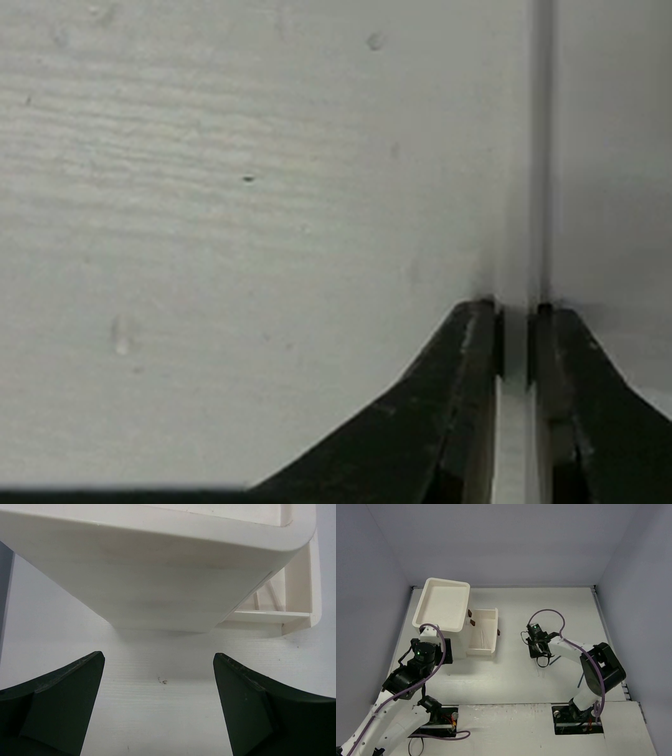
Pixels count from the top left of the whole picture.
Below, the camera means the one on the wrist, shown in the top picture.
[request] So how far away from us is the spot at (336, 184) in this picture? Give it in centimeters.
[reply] The depth is 14.4 centimeters.
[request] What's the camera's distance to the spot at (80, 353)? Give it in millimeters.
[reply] Close to 167 millimeters.
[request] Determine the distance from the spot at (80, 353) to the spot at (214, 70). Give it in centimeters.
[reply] My estimate is 5.4 centimeters.
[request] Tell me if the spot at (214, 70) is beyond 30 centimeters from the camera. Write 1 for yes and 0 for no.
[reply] 0
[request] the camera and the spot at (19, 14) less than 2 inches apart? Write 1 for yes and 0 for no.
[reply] 0
